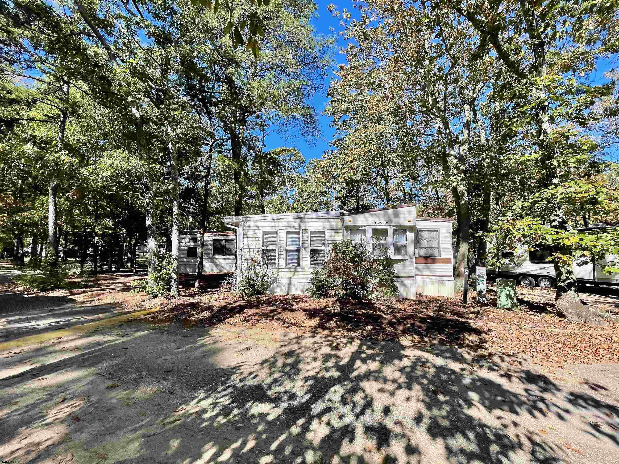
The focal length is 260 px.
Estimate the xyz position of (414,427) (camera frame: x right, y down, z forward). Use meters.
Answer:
(1.11, 2.08, 2.77)

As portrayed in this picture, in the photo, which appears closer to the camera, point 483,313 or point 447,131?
point 483,313

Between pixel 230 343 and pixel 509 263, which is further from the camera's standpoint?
pixel 509 263

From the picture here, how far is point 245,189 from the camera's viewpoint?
1402 centimetres

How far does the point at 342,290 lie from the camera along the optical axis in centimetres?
925

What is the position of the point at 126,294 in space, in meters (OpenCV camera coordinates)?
(-7.41, 2.53, 10.58)

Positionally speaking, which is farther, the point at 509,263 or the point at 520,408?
the point at 509,263

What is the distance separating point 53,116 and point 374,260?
1608 cm

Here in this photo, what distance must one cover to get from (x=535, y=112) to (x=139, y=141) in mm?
12726

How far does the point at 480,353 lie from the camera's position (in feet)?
15.9

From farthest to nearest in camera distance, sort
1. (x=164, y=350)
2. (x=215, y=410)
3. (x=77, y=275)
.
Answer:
1. (x=77, y=275)
2. (x=164, y=350)
3. (x=215, y=410)

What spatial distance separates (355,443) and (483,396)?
2014 millimetres

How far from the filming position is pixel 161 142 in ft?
34.1

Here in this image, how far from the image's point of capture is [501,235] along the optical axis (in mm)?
6742

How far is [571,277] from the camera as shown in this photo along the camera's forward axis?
22.6 ft

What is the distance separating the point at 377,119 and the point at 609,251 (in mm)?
9754

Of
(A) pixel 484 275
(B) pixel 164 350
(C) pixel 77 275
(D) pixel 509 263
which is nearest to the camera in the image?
(B) pixel 164 350

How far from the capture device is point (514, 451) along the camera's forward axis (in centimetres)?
246

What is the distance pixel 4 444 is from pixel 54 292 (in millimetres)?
11678

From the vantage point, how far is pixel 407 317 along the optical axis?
7.23 metres

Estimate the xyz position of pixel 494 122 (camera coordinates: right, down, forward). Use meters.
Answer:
(6.56, -3.88, 9.27)

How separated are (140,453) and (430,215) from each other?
21.0 m

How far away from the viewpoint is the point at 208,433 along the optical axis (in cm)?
264
